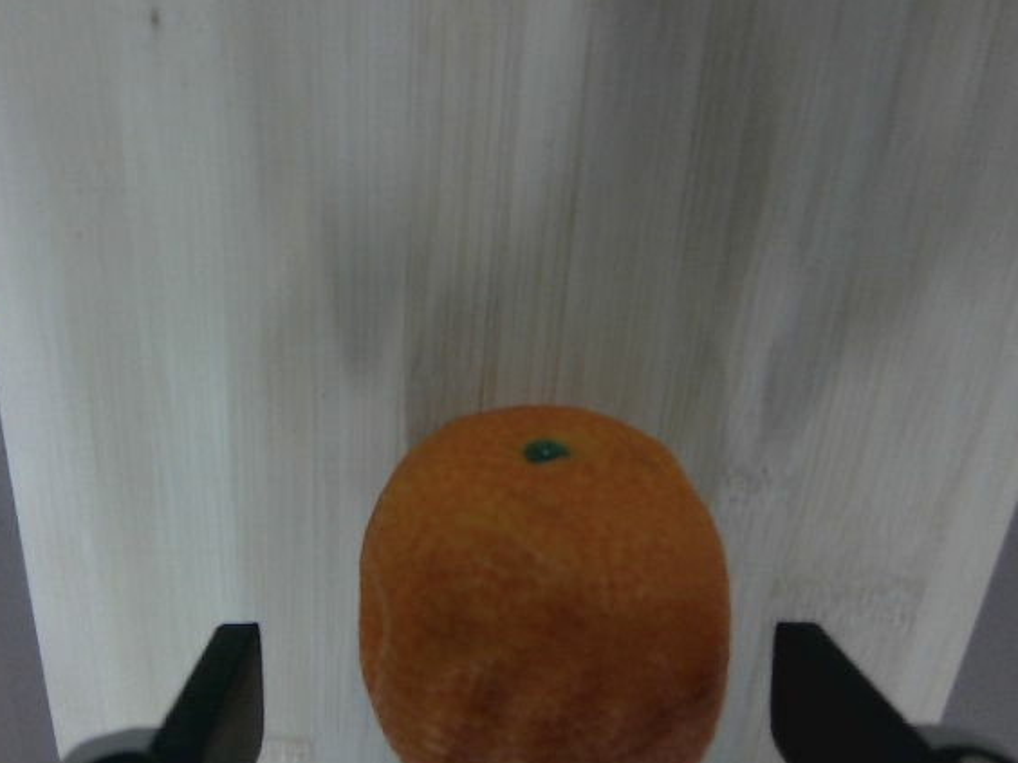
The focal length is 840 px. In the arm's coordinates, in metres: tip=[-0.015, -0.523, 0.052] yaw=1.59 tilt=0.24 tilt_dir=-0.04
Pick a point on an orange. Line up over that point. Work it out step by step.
Orange: pixel (544, 596)
Going straight down, the gripper lands at: (510, 646)
Offset right in the picture: about 0.004 m
Offset up in the picture: about 0.026 m
Picture right, in the arm's axes = (cos(yaw), sin(yaw)) = (cos(1.59), sin(1.59)) = (-0.019, 1.000)
Picture up, in the arm's axes = (-sin(yaw), cos(yaw)) = (-1.000, -0.019)
Move = offset right * picture right + offset up * picture up = 0.004 * (-0.019, 1.000) + 0.026 * (-1.000, -0.019) = (-0.026, 0.004) m
Goal = tip + move = (-0.015, -0.523) + (-0.026, 0.004) = (-0.041, -0.519) m
Distance to move = sqrt((-0.026)^2 + 0.004^2) = 0.026 m
Already lined up (within 0.02 m)? 0.026 >= 0.02, so no
